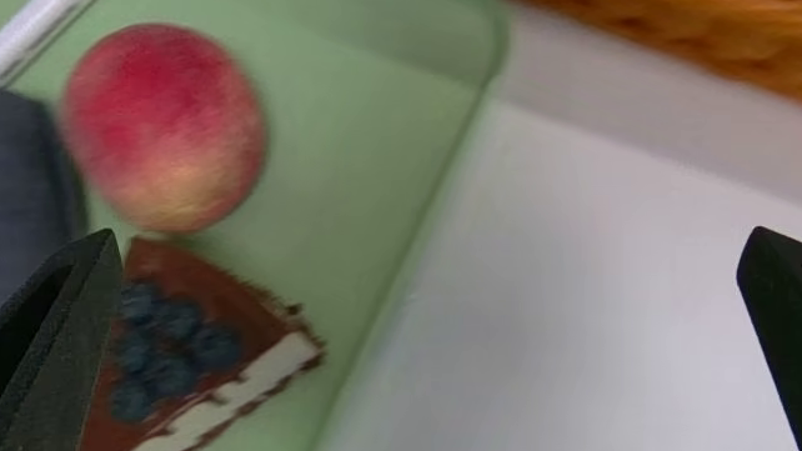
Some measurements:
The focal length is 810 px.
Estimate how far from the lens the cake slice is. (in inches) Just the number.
10.3
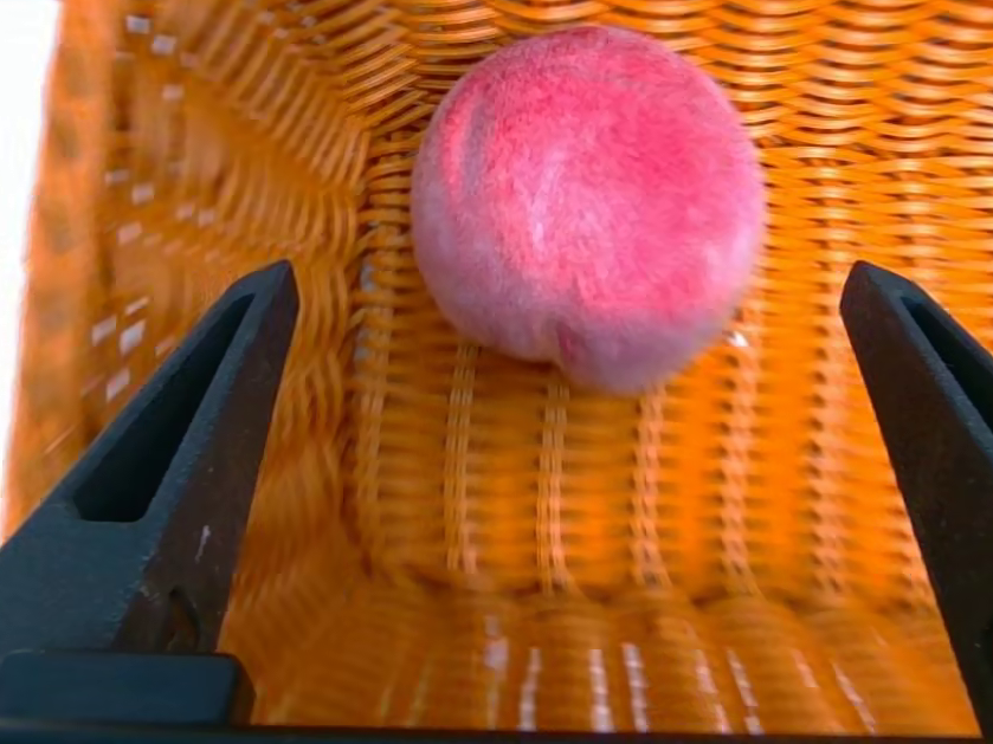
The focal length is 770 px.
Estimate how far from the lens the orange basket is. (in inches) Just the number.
7.5
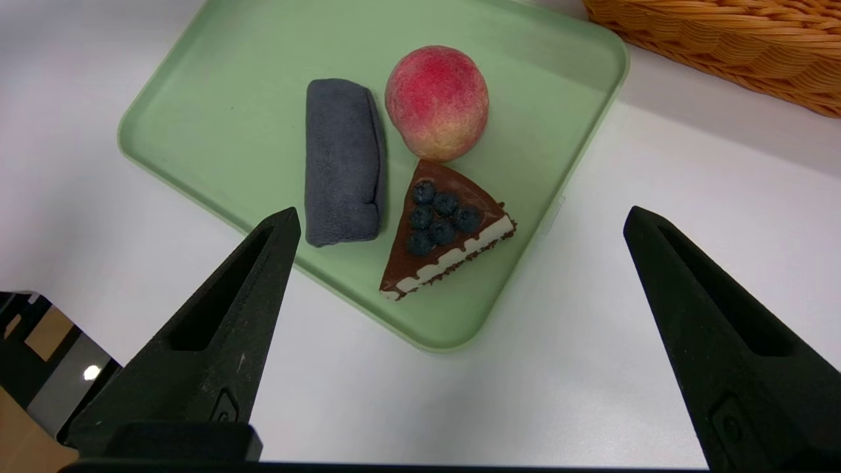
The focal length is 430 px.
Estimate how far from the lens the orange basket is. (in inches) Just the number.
9.2
